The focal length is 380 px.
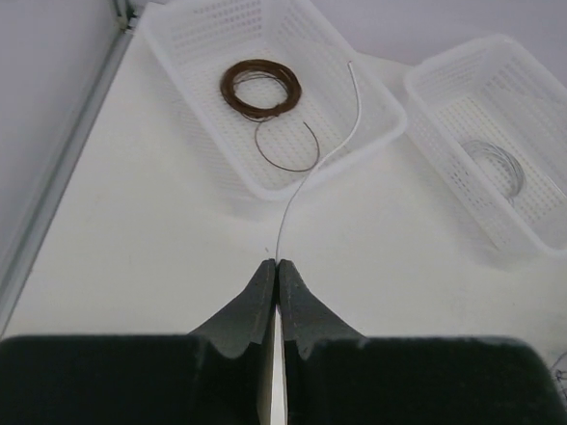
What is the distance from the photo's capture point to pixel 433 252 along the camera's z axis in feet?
1.914

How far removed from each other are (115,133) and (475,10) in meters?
0.624

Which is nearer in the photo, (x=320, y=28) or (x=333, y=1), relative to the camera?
(x=320, y=28)

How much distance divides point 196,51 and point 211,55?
3.0 centimetres

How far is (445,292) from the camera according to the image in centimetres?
55.8

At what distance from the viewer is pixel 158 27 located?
56.2 cm

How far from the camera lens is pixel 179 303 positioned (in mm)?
491

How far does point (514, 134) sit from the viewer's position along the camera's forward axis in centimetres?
70.2

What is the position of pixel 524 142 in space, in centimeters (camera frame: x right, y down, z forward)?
(43.9, -12.9, 69.5)

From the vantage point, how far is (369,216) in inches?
23.23

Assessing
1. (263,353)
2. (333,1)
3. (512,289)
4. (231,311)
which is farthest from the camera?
(333,1)

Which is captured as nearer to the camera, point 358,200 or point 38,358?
point 38,358

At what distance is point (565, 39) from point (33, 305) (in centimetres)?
92.9

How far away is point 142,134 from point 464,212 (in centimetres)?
53.6

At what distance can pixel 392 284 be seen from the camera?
0.550 m

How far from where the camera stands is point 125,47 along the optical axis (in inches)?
27.07

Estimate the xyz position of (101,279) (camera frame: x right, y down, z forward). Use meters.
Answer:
(-0.245, 0.090, 0.488)
